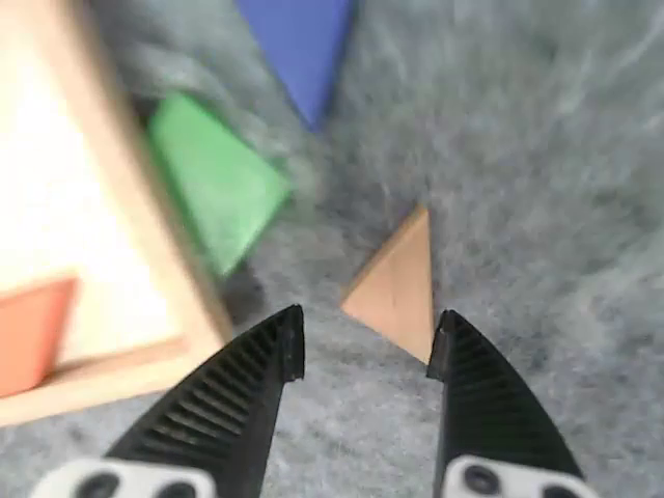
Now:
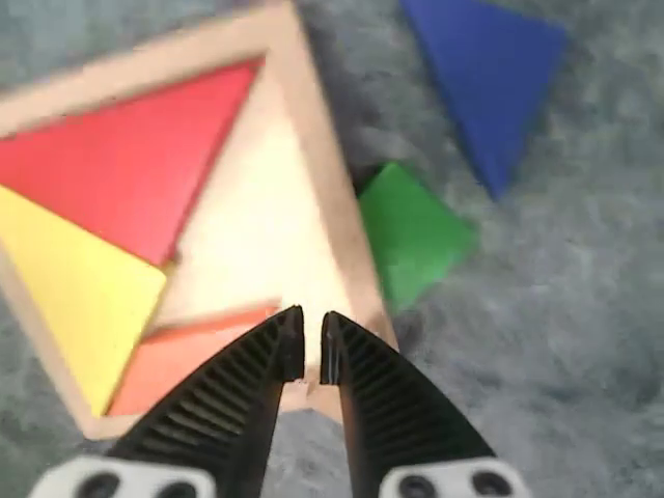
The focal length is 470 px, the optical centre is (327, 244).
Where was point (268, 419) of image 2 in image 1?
on the gripper
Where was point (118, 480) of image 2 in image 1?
on the gripper
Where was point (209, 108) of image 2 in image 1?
out of view
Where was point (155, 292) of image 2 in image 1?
out of view
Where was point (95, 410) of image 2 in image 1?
out of view
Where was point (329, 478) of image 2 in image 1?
hidden
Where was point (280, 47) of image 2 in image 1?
out of view
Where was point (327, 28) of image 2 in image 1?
out of view
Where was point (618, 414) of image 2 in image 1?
hidden
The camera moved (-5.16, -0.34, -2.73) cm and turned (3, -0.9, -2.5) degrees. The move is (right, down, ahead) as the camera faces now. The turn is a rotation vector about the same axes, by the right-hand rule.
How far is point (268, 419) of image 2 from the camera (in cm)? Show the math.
Same point in image 1: it moves with the camera, so can't triangulate
Depth by eye ≈ 10.0 cm
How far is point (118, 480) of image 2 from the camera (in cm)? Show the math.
Same point in image 1: it moves with the camera, so can't triangulate
Depth by eye ≈ 7.2 cm
